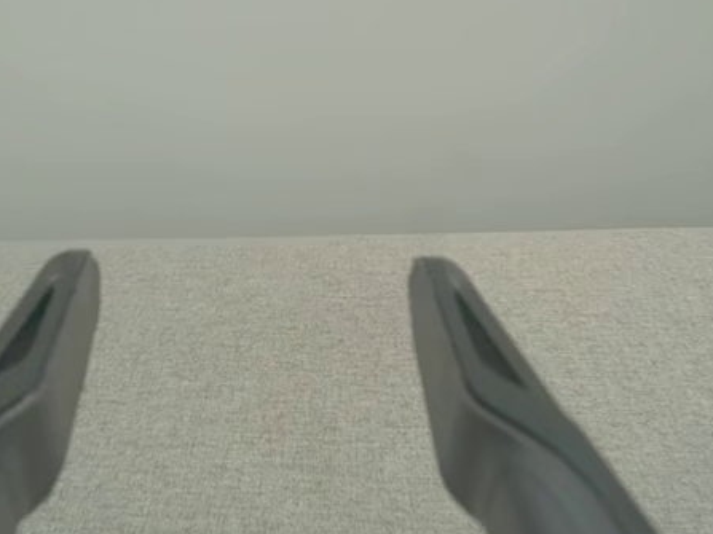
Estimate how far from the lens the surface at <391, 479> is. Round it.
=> 31 cm.
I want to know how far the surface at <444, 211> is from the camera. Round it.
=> About 70 cm.
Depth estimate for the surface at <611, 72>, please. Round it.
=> Maybe 62 cm.
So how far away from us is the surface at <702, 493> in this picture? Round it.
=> 31 cm.
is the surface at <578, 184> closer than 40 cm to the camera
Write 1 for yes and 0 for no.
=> 0
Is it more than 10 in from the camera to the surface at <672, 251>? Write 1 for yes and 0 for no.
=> 1
